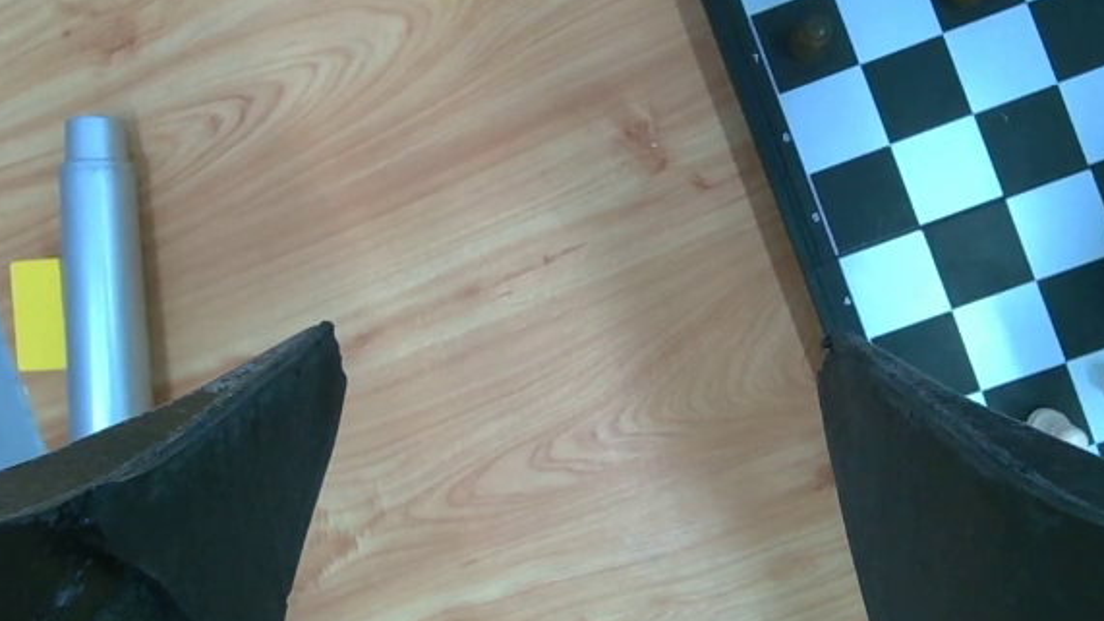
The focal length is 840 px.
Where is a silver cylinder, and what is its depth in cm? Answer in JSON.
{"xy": [109, 347], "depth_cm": 36.6}
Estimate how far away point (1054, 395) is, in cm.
33.9
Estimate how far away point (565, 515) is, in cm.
37.9
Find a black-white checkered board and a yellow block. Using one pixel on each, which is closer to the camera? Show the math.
Black-white checkered board: at (1081, 171), depth ≈ 33.7 cm
Yellow block: at (33, 273), depth ≈ 37.5 cm
Depths: 33.7 < 37.5
Answer: black-white checkered board
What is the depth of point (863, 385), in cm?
12.6
